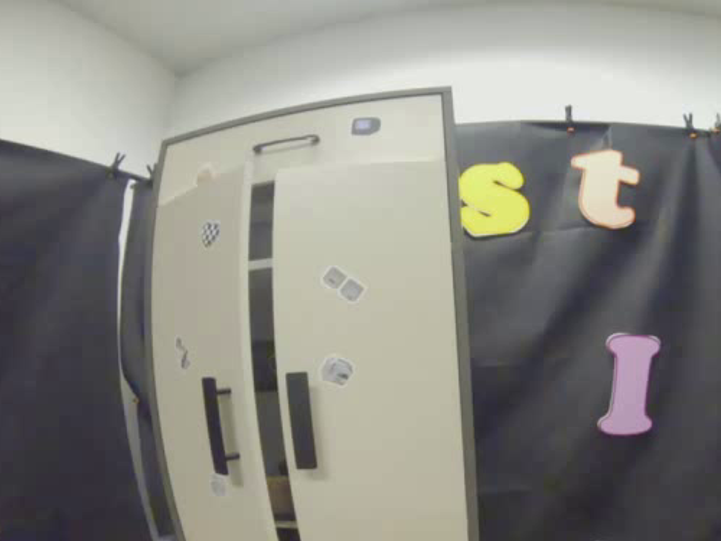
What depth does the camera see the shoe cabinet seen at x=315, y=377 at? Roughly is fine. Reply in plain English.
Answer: The scene depth at the shoe cabinet seen at x=315, y=377 is 61 cm.
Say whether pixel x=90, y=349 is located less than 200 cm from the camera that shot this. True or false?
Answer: True
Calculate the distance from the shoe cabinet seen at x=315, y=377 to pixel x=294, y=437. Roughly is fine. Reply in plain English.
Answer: The distance of the shoe cabinet seen at x=315, y=377 from pixel x=294, y=437 is about 10 cm.
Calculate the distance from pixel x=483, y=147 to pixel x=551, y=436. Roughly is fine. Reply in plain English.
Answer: Measured in 3D, the distance from pixel x=483, y=147 to pixel x=551, y=436 is 94 cm.
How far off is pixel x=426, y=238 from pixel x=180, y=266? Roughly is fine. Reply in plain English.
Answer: The distance separating pixel x=180, y=266 and pixel x=426, y=238 is roughly 38 cm.
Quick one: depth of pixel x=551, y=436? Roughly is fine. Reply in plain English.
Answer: The camera sees pixel x=551, y=436 at a depth of 101 cm.
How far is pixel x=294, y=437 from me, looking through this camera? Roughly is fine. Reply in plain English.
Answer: The depth of pixel x=294, y=437 is 59 cm.
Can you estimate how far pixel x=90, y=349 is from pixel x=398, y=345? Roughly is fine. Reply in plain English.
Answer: Between pixel x=398, y=345 and pixel x=90, y=349, the distance is 106 cm.
